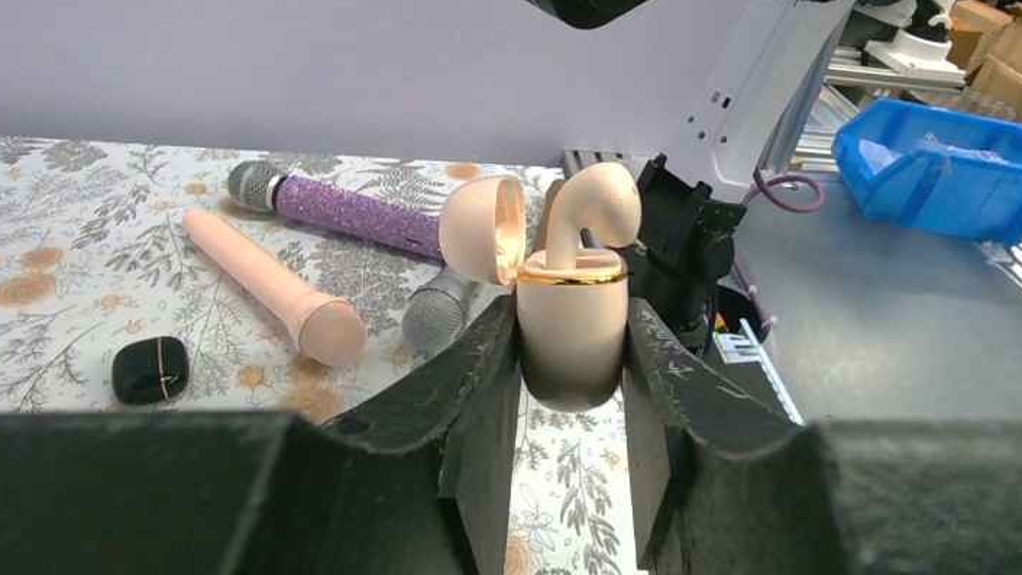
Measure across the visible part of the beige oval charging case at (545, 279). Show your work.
Actual size ≈ 5.0 cm
Edges: (481, 179), (615, 387)
Size in pixels = √((615 - 481)² + (387 - 179)²) = 247 px
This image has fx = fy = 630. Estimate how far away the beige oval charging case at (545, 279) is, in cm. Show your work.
Distance = focal length · actual size / size in pixels = 630 · 5.0 / 247 = 12.8 cm
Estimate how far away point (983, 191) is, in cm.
75.4
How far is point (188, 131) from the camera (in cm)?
71.8
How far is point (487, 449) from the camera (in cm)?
8.5
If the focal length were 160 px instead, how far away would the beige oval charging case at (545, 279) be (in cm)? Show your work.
Distance = focal length · actual size / size in pixels = 160 · 5.0 / 247 = 3.2 cm
